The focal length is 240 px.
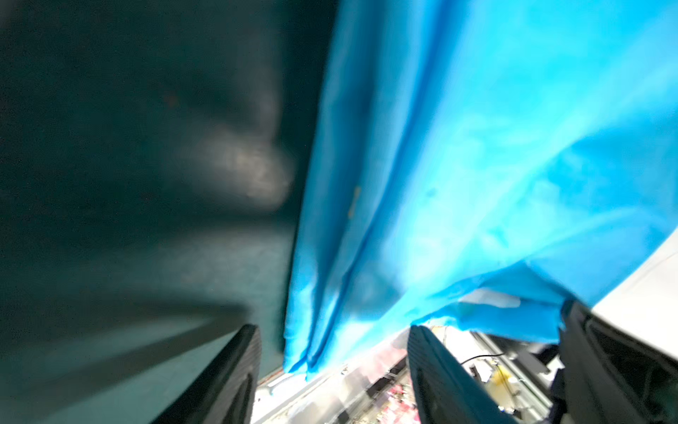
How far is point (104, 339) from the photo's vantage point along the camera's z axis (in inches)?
2.50

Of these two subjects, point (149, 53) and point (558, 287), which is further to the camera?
point (558, 287)

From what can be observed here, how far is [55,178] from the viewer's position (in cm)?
3.9

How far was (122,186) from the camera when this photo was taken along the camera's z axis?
0.148 ft

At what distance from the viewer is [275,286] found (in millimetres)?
96

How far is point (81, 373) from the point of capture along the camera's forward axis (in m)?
0.07

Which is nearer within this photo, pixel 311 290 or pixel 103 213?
pixel 103 213

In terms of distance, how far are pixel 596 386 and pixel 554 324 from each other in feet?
0.12

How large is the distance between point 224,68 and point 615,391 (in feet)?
0.88

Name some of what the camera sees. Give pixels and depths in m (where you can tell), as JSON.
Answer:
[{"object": "dark desk", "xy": [147, 257], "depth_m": 0.056}, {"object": "blue raincoat", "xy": [459, 165]}]

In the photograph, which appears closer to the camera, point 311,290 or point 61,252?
point 61,252

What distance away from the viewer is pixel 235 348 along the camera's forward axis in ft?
0.26

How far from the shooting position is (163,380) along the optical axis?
0.295ft

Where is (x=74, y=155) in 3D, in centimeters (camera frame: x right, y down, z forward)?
(-4.3, -0.8, 3.9)

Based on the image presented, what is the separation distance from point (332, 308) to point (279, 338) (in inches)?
1.68

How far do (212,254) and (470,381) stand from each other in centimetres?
8.0

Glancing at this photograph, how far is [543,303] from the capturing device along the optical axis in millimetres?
183

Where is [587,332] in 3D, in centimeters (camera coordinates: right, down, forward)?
(17.1, 7.9, 16.1)
